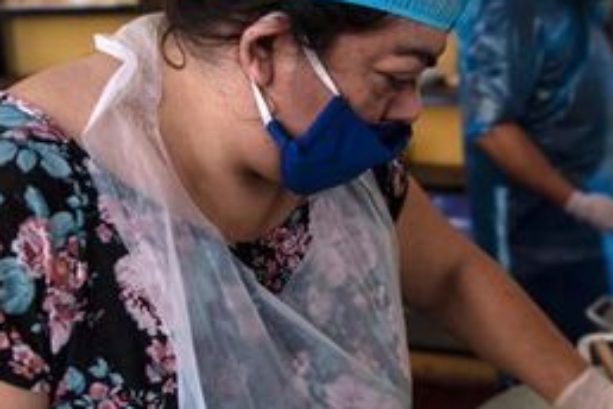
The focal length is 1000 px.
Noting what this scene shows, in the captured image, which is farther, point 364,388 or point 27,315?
point 364,388

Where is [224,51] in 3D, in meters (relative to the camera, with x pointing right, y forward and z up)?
(-0.06, 0.82, 0.12)

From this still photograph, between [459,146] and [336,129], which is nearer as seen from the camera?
[336,129]

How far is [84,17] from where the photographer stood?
3.78 meters

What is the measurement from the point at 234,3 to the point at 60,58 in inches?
128

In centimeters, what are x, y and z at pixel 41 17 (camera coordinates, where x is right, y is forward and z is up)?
(-94, 385, 66)

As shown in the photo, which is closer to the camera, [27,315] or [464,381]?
[27,315]

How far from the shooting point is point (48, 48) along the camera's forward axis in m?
3.89

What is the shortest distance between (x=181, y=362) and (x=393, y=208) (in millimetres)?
406

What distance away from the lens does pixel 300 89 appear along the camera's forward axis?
806 mm

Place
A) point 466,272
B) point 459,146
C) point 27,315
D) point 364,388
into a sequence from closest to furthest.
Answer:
point 27,315 → point 364,388 → point 466,272 → point 459,146

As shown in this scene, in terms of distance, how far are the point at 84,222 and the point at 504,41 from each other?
161 cm

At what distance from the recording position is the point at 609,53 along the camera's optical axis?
7.90ft

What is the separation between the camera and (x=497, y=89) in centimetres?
223

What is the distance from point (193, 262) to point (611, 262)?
1.77m

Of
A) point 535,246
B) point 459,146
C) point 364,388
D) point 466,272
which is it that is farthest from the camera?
point 459,146

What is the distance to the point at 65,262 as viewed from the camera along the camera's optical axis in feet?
2.43

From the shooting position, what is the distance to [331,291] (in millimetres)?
936

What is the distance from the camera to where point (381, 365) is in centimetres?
94

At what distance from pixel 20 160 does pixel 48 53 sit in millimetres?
3285

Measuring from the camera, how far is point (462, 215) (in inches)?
124

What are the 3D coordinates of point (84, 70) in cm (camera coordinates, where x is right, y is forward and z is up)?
(-17, 84, 10)

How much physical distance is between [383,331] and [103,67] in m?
0.35
